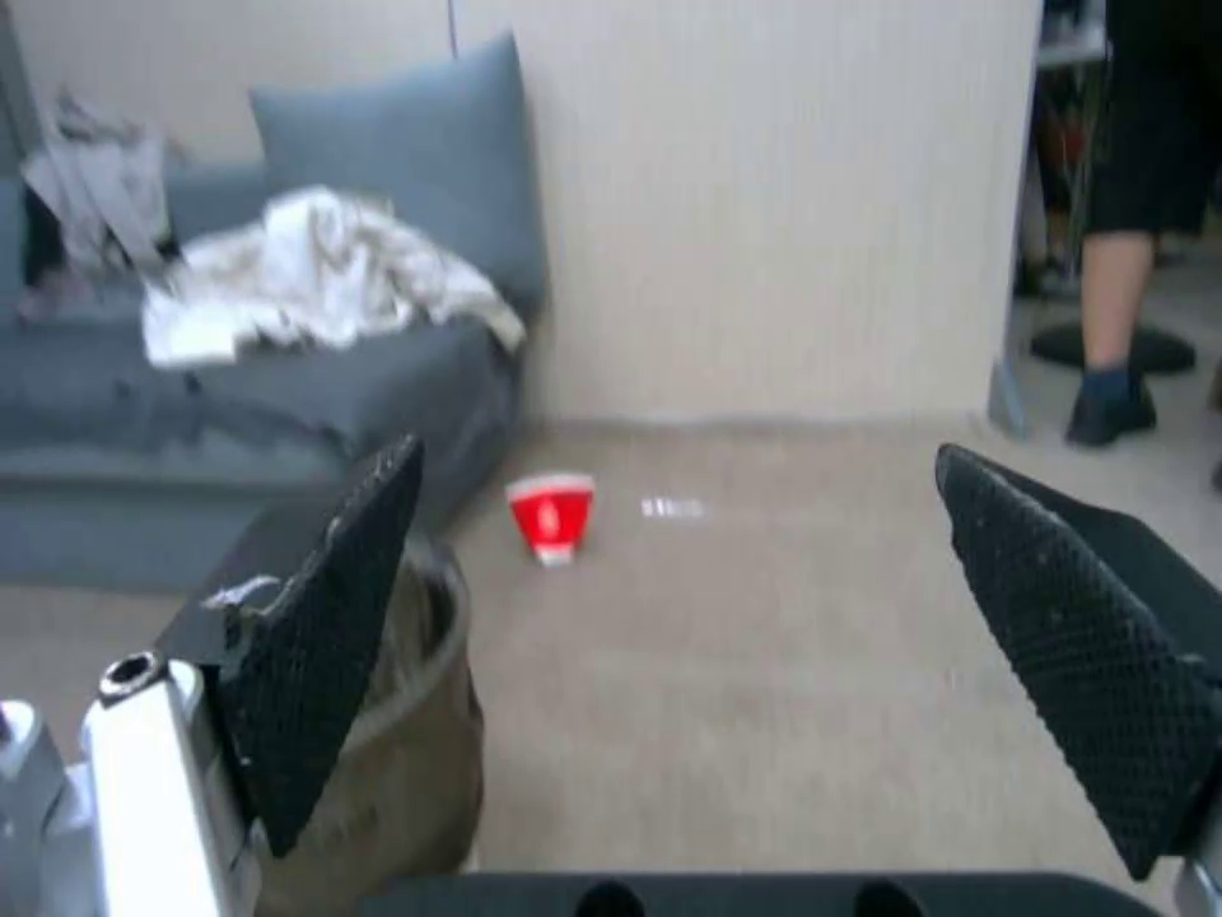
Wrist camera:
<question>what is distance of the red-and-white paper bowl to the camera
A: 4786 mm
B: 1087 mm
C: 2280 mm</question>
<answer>B</answer>
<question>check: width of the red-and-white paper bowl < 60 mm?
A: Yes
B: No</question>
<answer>B</answer>
